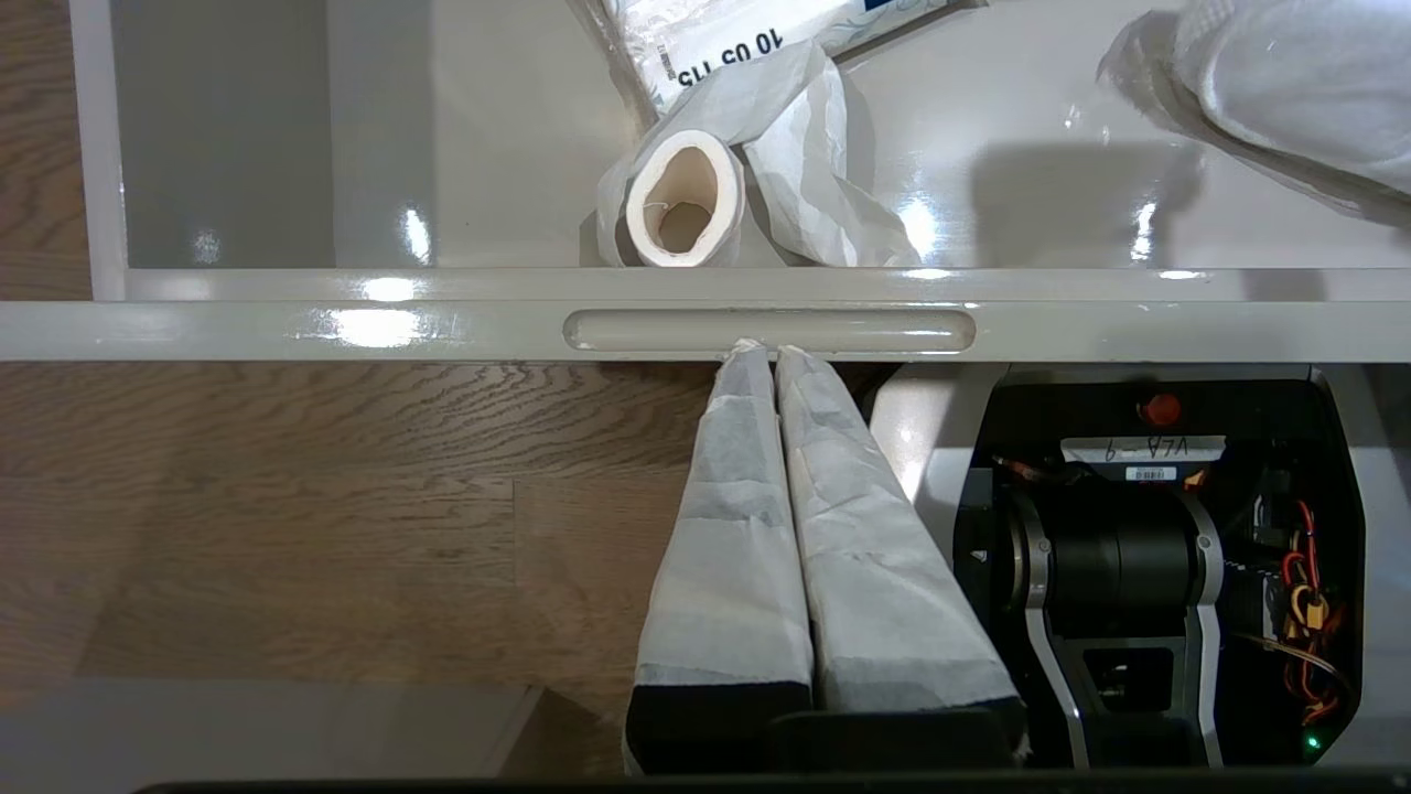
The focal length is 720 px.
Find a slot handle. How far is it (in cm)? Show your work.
Location: (663, 330)
Edge pixels: (563, 330), (976, 330)
Apparent size = 976 - 563 = 413 px
Physical size ~ 12.7 cm
Depth = focal length * physical size / apparent size = 720 * 12.7 / 413 = 22.1 cm
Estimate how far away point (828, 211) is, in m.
0.378
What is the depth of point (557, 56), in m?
0.412
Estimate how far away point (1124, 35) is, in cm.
40.6
